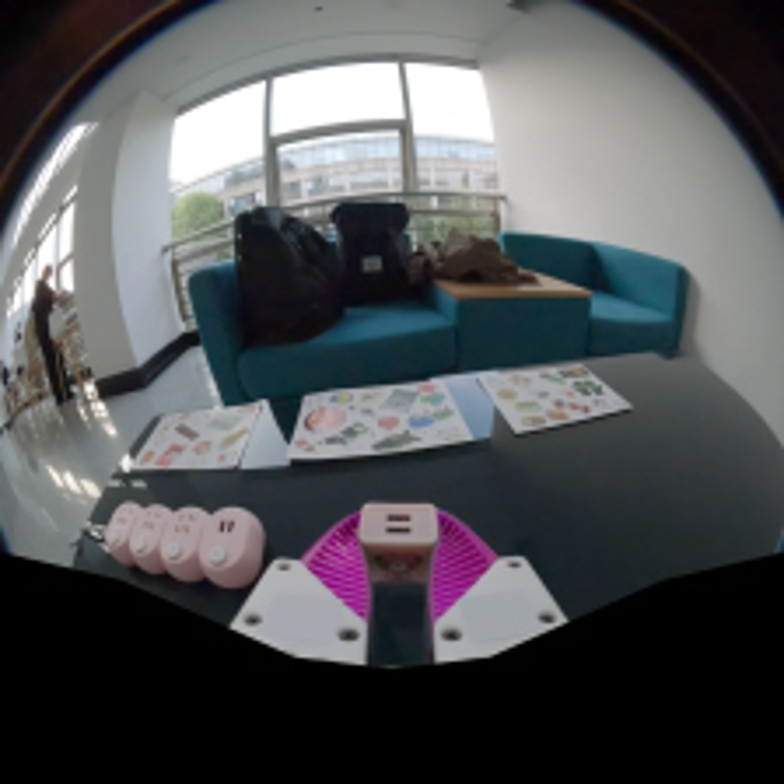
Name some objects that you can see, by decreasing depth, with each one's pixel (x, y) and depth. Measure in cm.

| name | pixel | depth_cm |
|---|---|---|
| black backpack | [372, 246] | 104.1 |
| teal sofa | [638, 299] | 103.1 |
| brown cloth | [463, 257] | 79.8 |
| teal sofa | [397, 341] | 75.9 |
| black backpack | [288, 274] | 69.3 |
| sticker sheet | [540, 397] | 39.3 |
| sticker sheet | [376, 418] | 38.7 |
| sticker sheet | [208, 439] | 37.2 |
| pink power strip | [225, 547] | 18.5 |

